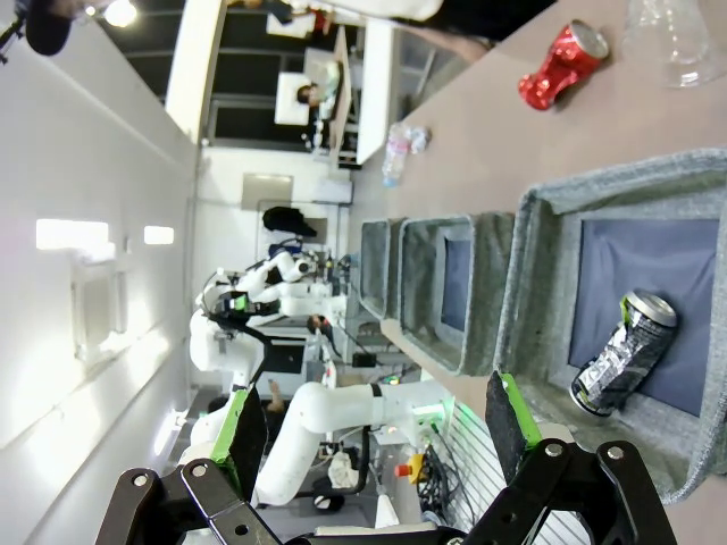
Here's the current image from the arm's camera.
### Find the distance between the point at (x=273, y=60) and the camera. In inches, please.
228.0in

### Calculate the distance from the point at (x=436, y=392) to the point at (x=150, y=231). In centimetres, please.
394.8cm

